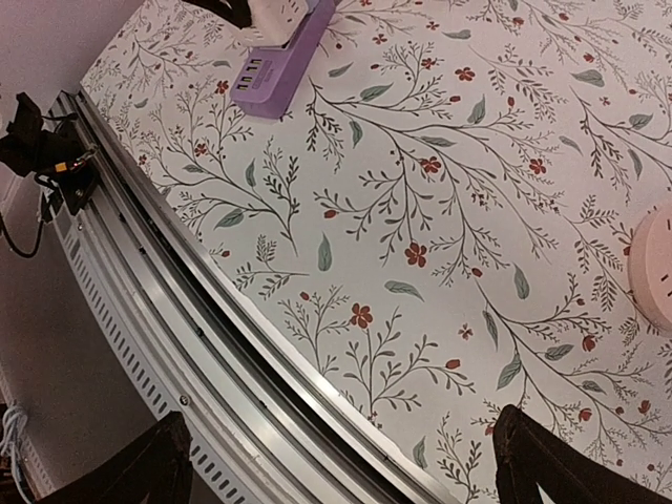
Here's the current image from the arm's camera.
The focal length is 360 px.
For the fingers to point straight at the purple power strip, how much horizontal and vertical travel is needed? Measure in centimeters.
6.3 cm left, 10.0 cm up
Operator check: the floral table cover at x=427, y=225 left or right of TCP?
right
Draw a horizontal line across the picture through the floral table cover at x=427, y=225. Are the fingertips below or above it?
below
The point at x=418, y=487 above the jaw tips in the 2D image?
no
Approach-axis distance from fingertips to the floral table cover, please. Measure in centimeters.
19.1 cm
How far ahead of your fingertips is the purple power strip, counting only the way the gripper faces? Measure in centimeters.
27.1 cm
